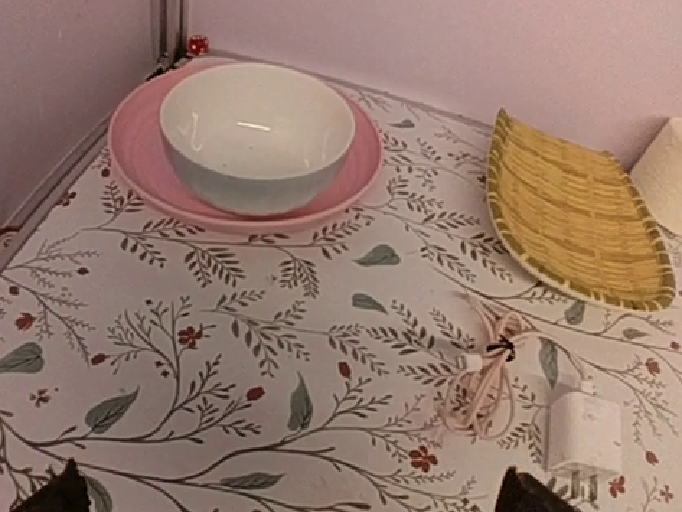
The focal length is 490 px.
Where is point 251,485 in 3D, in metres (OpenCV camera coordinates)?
(-0.040, 0.107, 0.209)

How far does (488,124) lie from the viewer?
1.617ft

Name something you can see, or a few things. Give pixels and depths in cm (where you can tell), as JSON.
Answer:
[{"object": "pink plate", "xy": [131, 152], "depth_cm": 31.0}, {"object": "white charger", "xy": [586, 433], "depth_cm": 23.1}, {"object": "thin coiled cord", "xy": [480, 384]}, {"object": "yellow woven tray", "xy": [574, 215], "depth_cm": 38.4}, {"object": "white bowl", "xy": [255, 178], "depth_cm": 24.4}]

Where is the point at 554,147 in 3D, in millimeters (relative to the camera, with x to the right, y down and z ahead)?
(199, -99, 420)

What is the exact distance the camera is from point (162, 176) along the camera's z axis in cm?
30.5

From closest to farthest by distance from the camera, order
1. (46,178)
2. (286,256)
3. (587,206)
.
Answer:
(286,256)
(46,178)
(587,206)

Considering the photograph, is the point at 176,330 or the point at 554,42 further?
the point at 554,42

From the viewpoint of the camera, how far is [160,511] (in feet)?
0.624

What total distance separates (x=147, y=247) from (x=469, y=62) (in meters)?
0.350

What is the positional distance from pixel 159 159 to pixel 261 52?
0.233m

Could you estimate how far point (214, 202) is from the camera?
267mm

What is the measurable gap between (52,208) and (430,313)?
25.8cm

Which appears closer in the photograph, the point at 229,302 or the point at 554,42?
the point at 229,302

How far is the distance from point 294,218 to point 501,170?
17.5 centimetres

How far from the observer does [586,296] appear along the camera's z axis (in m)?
0.289

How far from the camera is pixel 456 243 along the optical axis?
0.343 meters

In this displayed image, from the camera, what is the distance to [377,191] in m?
0.361

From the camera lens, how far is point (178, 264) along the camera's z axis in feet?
0.926
